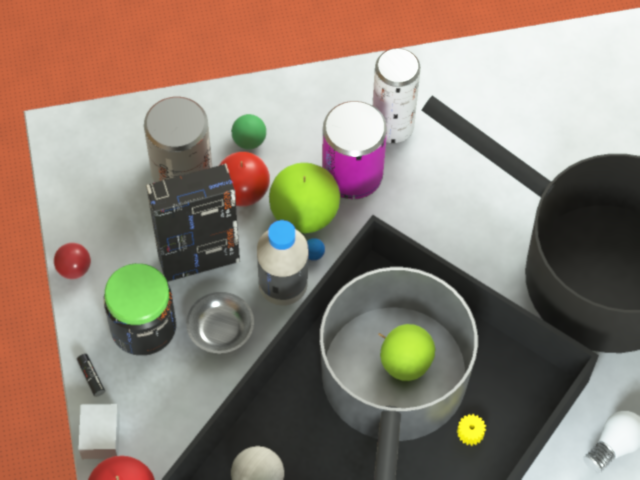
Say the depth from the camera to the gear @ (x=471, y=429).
approximately 1.84 metres

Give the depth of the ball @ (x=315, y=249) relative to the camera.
approximately 1.92 metres

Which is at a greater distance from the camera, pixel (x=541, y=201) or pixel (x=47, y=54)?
pixel (x=47, y=54)

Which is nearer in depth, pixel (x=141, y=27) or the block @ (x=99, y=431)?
the block @ (x=99, y=431)

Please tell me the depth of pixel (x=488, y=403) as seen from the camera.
approximately 1.85 metres

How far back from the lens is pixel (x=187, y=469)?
approximately 1.77 metres

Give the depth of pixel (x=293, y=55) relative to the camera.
approximately 2.96 metres

